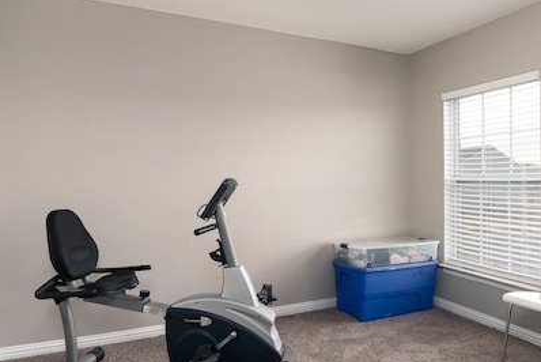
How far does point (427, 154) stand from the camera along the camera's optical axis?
159 inches

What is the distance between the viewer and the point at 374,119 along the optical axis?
13.5 ft

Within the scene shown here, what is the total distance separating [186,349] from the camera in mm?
2357

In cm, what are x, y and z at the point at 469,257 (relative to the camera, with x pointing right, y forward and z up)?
(186, 362, -72)

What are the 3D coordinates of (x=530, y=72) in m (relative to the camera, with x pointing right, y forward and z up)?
(2.03, 2.97, 0.84)

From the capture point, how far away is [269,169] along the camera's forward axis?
3.68 meters

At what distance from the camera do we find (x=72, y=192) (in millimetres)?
3088

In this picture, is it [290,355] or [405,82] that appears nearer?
[290,355]

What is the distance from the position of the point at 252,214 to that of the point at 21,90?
1.95m

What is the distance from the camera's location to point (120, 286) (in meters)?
2.46

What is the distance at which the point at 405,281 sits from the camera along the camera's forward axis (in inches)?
144

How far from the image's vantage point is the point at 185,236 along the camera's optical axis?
338 centimetres

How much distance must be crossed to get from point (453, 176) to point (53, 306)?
3545 mm

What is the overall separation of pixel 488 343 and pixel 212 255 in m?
2.21

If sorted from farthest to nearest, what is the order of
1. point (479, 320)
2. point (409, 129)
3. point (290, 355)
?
point (409, 129) > point (479, 320) > point (290, 355)

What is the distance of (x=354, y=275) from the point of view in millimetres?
3578

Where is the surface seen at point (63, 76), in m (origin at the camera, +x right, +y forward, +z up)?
(-1.50, 3.07, 0.76)

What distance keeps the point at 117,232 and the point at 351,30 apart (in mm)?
2651

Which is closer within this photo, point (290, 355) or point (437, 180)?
point (290, 355)

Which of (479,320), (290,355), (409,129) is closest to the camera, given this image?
(290,355)

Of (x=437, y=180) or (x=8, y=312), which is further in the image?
(x=437, y=180)

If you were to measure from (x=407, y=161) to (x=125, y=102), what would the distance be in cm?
284

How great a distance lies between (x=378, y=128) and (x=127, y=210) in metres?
2.55
